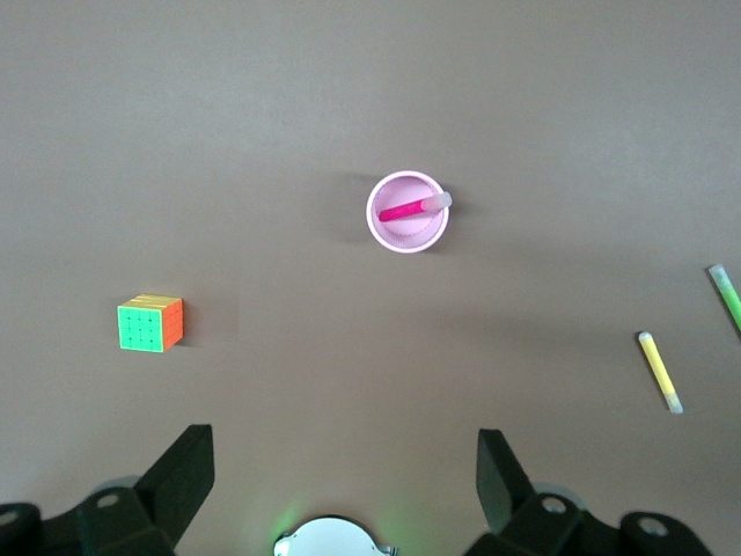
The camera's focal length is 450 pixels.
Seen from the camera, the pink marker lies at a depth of 48.4 centimeters.
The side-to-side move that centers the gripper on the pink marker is 7.9 centimeters right.
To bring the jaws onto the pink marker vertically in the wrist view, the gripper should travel 12.1 centimeters up.
